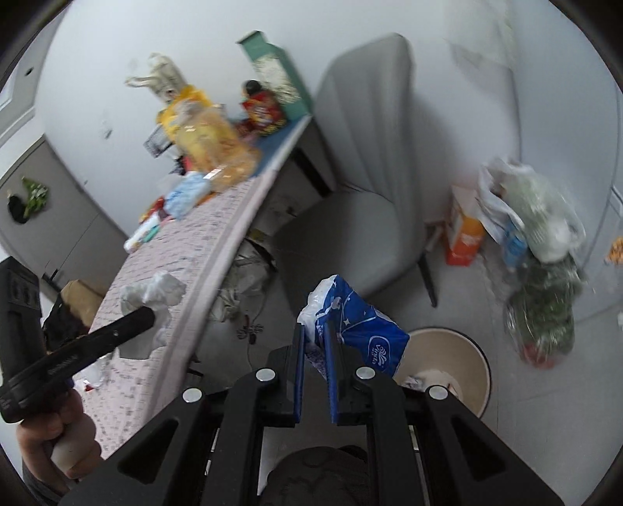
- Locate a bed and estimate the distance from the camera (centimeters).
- This photo doesn't show any bed.
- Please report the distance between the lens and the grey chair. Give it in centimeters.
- I'd say 75.0 cm.
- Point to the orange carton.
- (463, 230)
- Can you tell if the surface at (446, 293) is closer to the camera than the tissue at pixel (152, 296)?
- No.
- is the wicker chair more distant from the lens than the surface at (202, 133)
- I can't find the wicker chair in this picture.
